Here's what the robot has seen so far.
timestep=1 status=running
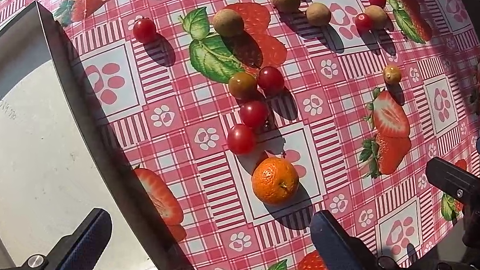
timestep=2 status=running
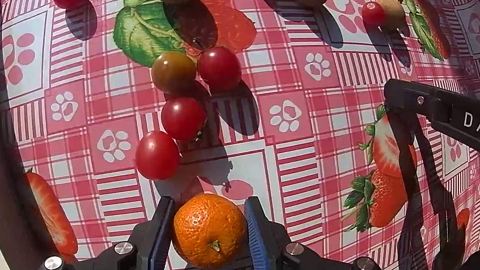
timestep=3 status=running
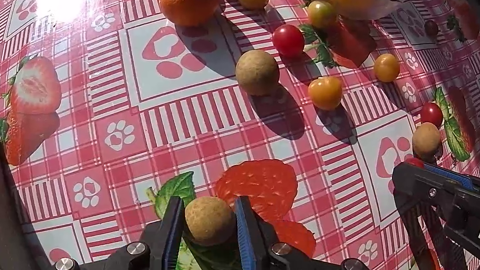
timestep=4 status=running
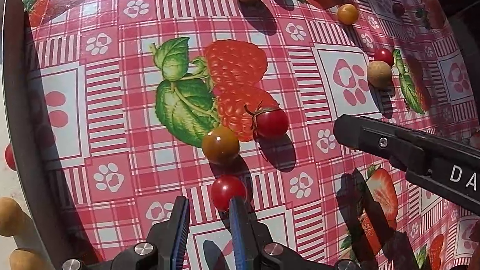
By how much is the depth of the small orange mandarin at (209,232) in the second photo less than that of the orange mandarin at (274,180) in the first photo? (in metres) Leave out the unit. 0.070
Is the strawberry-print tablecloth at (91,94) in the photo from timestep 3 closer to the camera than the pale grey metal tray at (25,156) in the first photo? Yes
